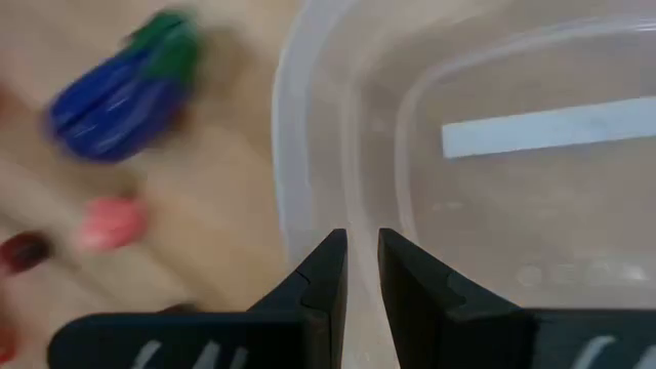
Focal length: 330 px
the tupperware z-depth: 125 mm
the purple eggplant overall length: 65 mm
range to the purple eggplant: 121 mm
